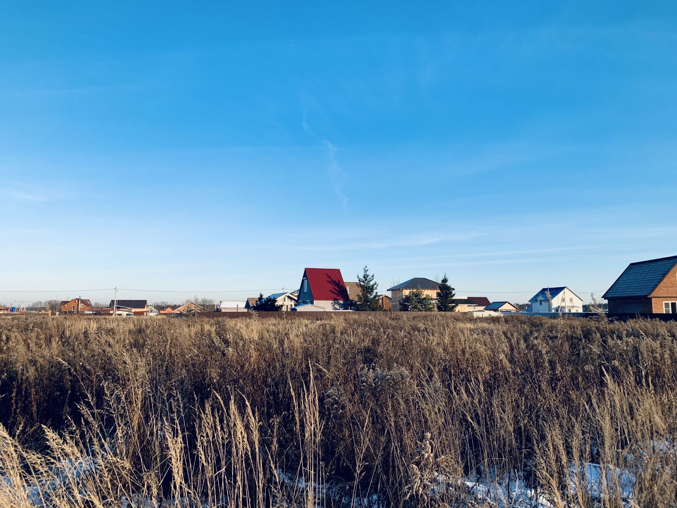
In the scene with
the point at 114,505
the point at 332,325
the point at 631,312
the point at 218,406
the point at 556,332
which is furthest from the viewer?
the point at 631,312

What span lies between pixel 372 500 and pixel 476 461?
1014 mm

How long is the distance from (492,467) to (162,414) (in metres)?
2.89

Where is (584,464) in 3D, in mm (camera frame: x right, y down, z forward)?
(1426, 1221, 2234)

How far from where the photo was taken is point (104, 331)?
920cm

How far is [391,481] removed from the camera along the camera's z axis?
2.52 meters

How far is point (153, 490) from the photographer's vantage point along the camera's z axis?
88.0 inches

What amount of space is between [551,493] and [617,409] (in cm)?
110

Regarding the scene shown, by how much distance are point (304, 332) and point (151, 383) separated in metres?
4.02

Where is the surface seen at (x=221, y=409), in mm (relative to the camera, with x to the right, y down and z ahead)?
(-1109, 1470, 3656)

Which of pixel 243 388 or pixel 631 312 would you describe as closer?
pixel 243 388

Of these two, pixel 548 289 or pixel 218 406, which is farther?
pixel 548 289

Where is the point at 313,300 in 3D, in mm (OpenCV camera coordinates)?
(-2392, 4365, 36562)

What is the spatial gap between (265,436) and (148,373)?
2.17 m

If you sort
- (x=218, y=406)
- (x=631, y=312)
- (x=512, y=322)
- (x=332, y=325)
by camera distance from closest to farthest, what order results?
(x=218, y=406)
(x=332, y=325)
(x=512, y=322)
(x=631, y=312)

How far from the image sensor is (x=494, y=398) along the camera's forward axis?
325cm

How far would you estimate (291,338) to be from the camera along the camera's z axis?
21.9 ft

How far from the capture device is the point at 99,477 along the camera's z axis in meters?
2.76

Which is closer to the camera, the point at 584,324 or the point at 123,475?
the point at 123,475

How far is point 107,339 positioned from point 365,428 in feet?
19.0

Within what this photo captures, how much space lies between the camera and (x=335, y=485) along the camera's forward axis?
2736 mm

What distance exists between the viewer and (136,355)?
480 cm

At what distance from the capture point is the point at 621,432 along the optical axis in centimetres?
333
